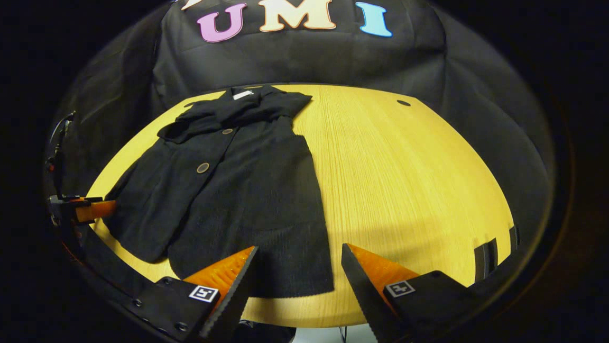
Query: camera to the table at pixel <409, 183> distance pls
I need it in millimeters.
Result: 220 mm
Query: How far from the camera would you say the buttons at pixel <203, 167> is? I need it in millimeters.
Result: 231 mm
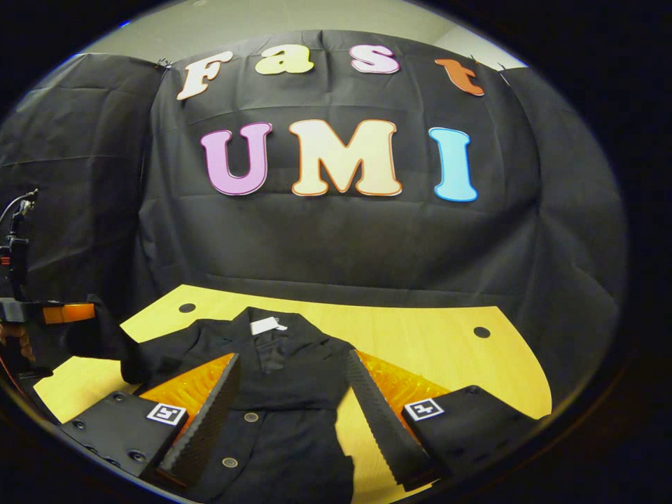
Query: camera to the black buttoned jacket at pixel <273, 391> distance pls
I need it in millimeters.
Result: 311 mm
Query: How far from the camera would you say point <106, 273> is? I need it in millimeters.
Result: 597 mm
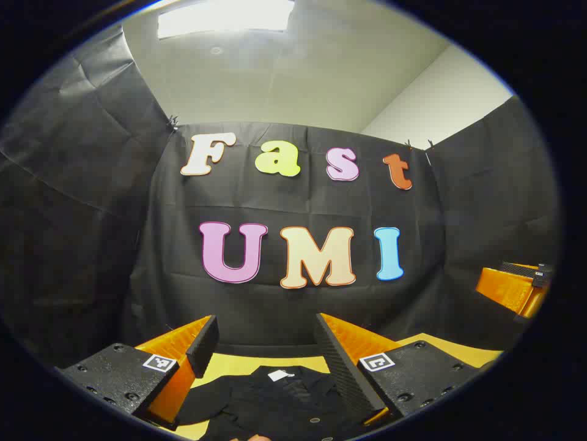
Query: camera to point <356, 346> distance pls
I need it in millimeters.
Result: 92 mm
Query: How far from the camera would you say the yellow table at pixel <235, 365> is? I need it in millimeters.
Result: 464 mm
